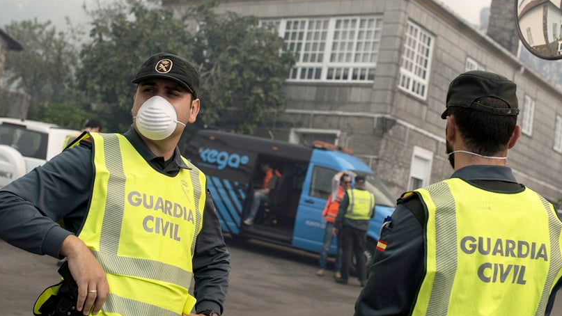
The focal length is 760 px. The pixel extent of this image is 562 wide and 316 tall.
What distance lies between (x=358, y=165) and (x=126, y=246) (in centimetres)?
1221

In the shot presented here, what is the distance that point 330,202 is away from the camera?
44.0 feet

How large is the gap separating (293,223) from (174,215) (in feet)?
40.4

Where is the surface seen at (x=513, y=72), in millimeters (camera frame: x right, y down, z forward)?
(7804, -2886, 25412)

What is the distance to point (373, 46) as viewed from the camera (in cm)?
2016

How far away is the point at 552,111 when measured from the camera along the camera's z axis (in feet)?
93.8

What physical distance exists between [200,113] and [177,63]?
58.8 ft

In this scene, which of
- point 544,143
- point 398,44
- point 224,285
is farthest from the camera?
point 544,143

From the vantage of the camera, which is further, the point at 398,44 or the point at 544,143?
the point at 544,143

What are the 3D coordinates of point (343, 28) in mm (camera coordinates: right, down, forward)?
(1731, -3587, 20909)

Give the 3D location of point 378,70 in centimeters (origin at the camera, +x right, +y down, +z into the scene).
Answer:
(255, -229, 1981)

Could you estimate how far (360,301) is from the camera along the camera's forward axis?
2.31 m

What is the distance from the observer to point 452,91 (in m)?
2.50

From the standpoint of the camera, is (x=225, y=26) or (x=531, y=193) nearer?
(x=531, y=193)

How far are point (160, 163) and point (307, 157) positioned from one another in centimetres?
1164

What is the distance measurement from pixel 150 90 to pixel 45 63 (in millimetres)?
28409

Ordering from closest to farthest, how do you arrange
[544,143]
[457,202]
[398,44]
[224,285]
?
[457,202], [224,285], [398,44], [544,143]

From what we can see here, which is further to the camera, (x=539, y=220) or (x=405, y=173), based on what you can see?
(x=405, y=173)

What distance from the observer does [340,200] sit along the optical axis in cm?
1322

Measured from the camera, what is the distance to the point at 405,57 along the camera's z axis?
66.0 feet

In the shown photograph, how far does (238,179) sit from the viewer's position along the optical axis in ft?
48.9

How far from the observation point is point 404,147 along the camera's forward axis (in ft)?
66.4

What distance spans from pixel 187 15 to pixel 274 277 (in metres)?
12.6
